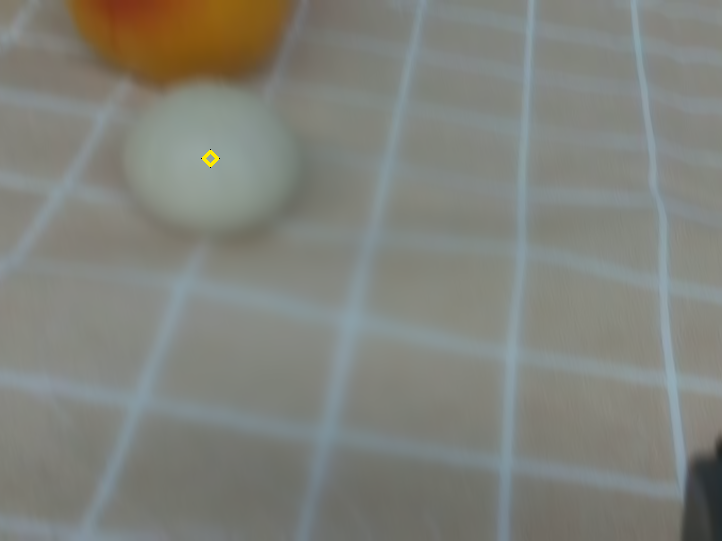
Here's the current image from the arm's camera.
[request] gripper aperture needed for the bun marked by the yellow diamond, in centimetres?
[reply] 5.3 centimeters or so.
